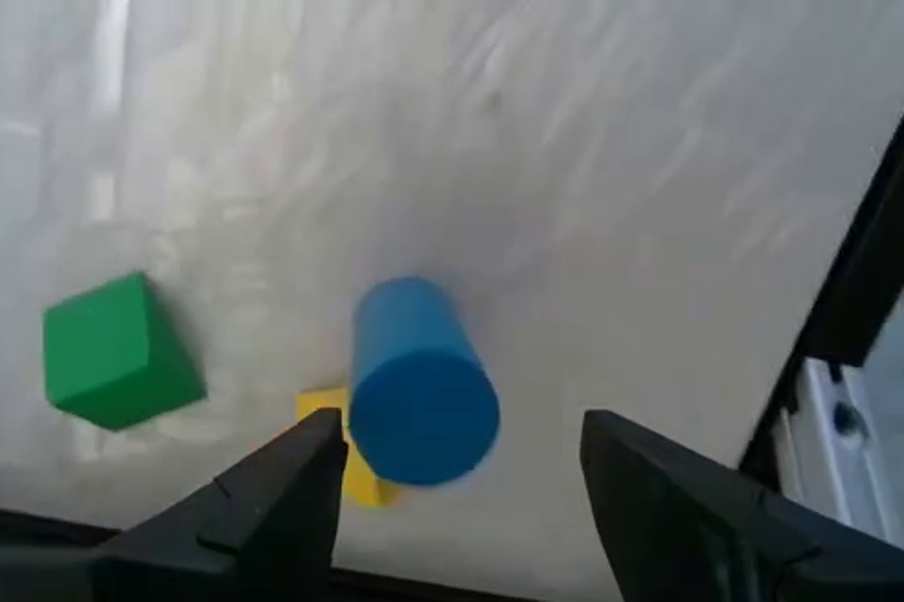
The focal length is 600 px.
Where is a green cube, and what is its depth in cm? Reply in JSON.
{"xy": [122, 351], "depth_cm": 14.8}
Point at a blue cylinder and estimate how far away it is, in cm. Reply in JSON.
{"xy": [419, 382], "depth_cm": 11.2}
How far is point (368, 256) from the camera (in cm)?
16.2
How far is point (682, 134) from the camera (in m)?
0.157
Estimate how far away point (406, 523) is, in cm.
19.3
